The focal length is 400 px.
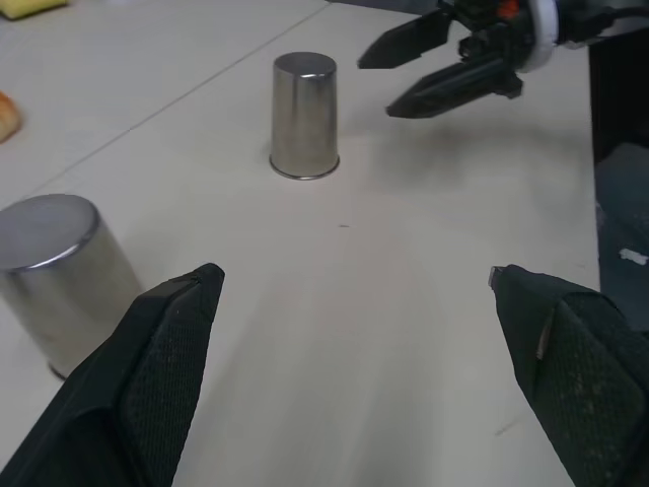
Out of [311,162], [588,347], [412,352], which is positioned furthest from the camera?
[311,162]

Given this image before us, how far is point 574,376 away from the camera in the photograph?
0.225ft

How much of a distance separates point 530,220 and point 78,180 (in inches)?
13.36

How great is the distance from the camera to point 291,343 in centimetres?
20.9

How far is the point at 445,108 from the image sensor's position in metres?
0.238

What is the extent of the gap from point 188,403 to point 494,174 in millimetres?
304

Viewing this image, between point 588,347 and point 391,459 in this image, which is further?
point 391,459

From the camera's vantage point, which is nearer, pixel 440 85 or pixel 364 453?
pixel 364 453

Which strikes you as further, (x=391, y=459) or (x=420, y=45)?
(x=420, y=45)

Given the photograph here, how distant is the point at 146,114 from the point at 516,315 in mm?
379

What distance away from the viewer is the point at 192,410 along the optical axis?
0.265 feet

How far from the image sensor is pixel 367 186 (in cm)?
30.5

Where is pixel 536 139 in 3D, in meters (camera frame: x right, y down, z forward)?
(0.191, -0.095, 0.356)

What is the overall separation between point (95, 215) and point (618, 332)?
0.179 metres

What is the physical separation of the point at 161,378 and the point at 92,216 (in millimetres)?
126

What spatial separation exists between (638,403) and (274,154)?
288 millimetres

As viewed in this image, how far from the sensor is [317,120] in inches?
11.38

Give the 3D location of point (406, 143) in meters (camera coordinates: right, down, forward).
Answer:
(0.070, -0.087, 0.343)

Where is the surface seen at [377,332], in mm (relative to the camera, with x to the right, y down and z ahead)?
(29, 47, 215)

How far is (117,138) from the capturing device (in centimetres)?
34.4

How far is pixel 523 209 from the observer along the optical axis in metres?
0.293

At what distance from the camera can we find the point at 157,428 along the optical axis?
0.066 m

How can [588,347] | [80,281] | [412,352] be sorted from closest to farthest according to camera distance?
1. [588,347]
2. [80,281]
3. [412,352]
